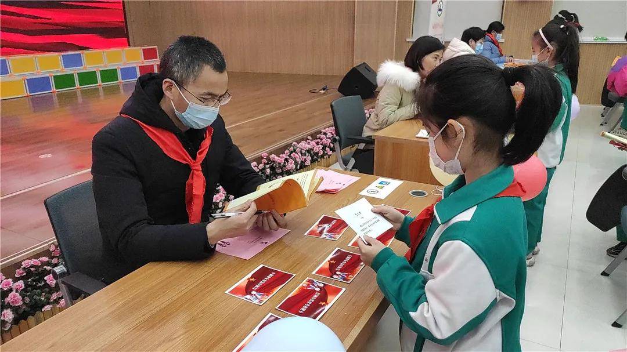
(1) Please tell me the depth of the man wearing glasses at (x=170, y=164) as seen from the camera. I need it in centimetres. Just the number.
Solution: 152.1
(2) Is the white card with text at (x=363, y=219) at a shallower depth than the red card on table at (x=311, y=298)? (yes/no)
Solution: No.
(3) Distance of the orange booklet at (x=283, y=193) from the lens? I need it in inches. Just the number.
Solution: 55.8
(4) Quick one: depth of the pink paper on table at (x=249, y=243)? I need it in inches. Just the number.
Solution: 56.0
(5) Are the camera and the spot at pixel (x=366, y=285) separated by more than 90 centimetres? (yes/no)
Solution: Yes.
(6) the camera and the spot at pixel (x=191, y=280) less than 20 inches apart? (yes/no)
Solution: No.
